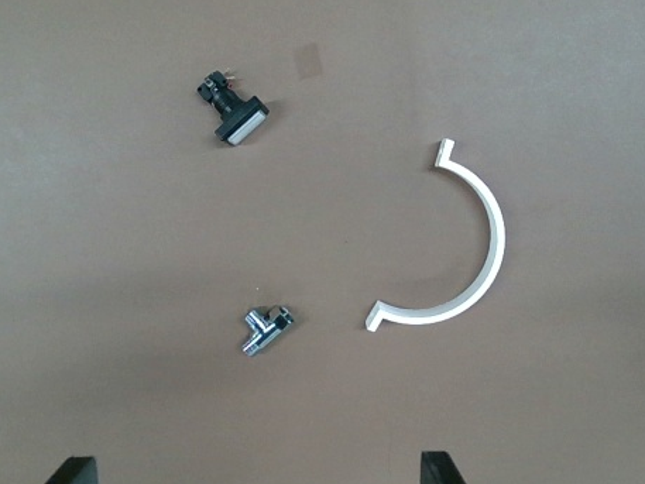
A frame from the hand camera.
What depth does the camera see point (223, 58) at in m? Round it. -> 0.51
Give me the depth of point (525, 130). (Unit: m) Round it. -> 0.52
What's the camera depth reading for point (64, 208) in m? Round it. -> 0.54
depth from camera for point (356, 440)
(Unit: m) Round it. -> 0.58
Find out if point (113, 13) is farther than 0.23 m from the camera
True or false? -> True
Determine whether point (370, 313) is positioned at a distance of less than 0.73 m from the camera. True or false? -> True
